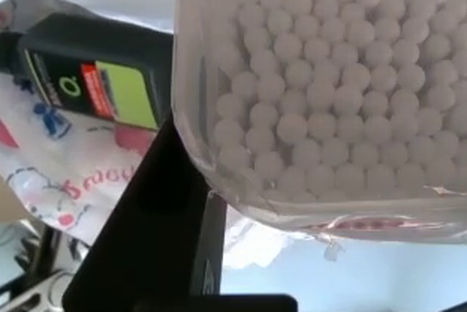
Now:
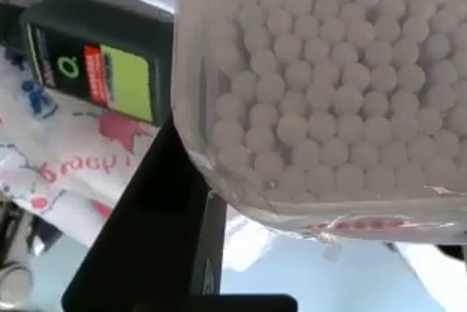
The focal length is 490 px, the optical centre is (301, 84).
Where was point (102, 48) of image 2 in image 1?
[98, 65]
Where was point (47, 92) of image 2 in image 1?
[59, 112]
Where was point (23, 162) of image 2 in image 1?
[45, 183]
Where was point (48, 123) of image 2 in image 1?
[65, 142]
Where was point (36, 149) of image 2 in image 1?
[57, 168]
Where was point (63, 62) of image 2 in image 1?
[64, 82]
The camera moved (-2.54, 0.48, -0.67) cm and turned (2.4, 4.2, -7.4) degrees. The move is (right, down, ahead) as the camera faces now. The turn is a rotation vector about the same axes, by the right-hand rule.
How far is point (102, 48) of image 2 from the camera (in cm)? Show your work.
Same point in image 1: (98, 65)
Lens distortion: small
Without the rotation = (98, 65) rotated by (-2.4, -4.2, 7.4) degrees = (58, 56)
Shift in x = 58 − 102 = -44 px
Pixels from centre = 58 − 301 = -243 px
Depth = (focal length × move right − pixels from centre × move ahead) / shift = (490 × (-2.54) − (-243) × (-0.67)) / (-44) = (-1244.6 − 162.81) / (-44) = -1407.41 / (-44) = 32.0 cm
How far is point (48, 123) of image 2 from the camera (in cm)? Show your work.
Same point in image 1: (65, 142)
Lens distortion: small
Without the rotation = (65, 142) rotated by (-2.4, -4.2, 7.4) degrees = (11, 131)
Shift in x = 11 − 48 = -37 px
Pixels from centre = 11 − 301 = -290 px
Depth = (focal length × move right − pixels from centre × move ahead) / shift = (490 × (-2.54) − (-290) × (-0.67)) / (-37) = (-1244.6 − 194.3) / (-37) = -1438.9 / (-37) = 38.9 cm
